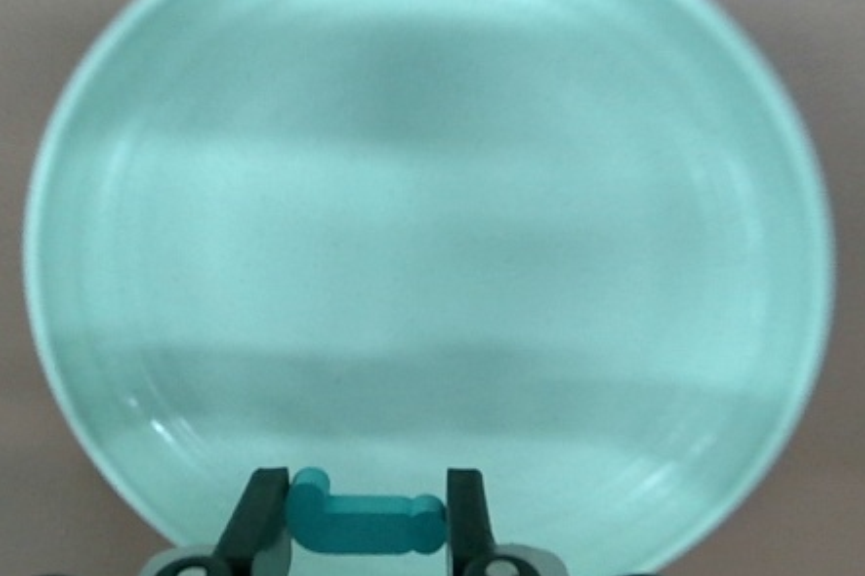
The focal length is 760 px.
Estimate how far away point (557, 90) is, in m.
0.190
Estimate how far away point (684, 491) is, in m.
0.207
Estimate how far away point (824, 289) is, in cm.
17.9
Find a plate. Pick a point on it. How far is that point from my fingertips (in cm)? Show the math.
Where the fingertips would meet: at (364, 511), depth ≈ 16.4 cm
Plate: at (426, 239), depth ≈ 20.5 cm
Forward = object depth - fingertip depth = 20.5 - 16.4 = 4.1 cm
Right of the fingertips ≈ 1.4 cm
Down from the fingertips ≈ -5.8 cm
Straight-line distance = sqrt(forward^2 + right^2 + down^2) = sqrt(4.1^2 + 1.4^2 + (-5.8)^2) = 7.2 cm
